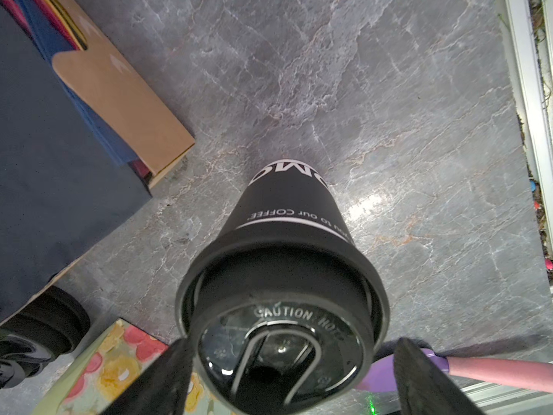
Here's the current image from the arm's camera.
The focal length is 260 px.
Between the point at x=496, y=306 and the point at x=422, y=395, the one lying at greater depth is the point at x=496, y=306.
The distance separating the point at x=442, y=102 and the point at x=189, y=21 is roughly 16.4 cm.
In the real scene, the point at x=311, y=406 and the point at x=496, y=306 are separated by 24.9 cm, point to point.
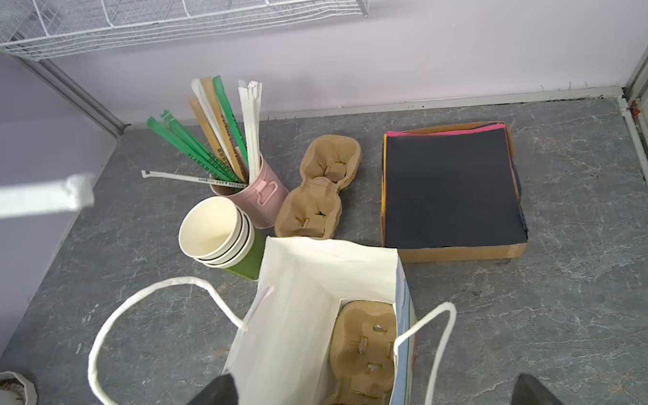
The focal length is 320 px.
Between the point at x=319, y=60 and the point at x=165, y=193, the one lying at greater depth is the point at x=165, y=193.
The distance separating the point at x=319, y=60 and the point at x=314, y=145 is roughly 16.8 cm.
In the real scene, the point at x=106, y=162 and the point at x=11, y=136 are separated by 15.7 cm, point to point.
